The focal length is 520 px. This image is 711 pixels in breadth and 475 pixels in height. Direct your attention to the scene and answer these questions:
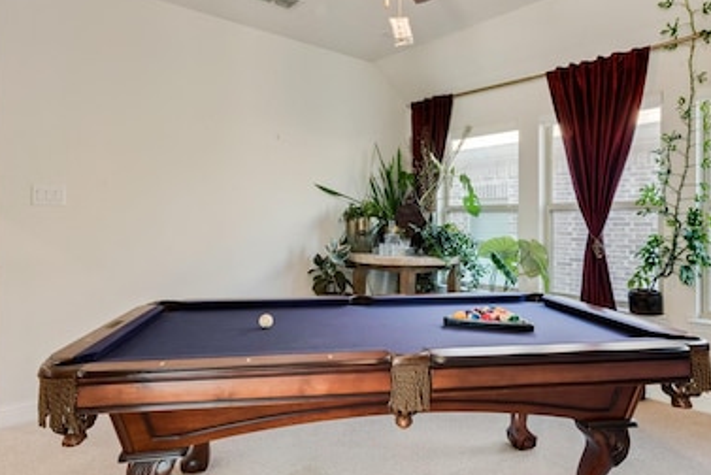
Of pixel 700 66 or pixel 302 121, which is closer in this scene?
pixel 700 66

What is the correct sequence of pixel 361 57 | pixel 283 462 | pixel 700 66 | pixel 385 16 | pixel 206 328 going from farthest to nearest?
1. pixel 361 57
2. pixel 385 16
3. pixel 700 66
4. pixel 283 462
5. pixel 206 328

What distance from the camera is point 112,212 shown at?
135 inches

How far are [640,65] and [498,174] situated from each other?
4.88 ft

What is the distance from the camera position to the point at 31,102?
309 centimetres

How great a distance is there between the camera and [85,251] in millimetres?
3337

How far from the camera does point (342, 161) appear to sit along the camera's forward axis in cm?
479

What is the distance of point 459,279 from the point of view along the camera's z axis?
173 inches

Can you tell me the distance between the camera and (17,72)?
304cm

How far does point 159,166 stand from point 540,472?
9.84ft

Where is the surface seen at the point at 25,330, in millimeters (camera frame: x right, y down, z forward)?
(-1936, 542, 3114)

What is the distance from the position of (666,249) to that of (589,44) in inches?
60.4

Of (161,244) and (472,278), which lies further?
(472,278)

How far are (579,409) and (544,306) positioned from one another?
717mm

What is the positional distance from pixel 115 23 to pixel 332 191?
7.06 feet

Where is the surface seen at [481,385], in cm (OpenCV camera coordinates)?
(38, 44, 155)

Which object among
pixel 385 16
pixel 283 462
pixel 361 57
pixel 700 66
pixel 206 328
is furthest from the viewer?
pixel 361 57

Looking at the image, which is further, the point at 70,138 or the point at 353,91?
the point at 353,91

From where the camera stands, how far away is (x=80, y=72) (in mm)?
3261

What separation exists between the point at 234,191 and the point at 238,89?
801 millimetres

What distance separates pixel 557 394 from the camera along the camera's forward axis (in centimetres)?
177

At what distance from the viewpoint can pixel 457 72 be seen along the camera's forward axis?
4.53 m

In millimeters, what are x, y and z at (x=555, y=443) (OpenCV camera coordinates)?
(1044, 1070, 2716)
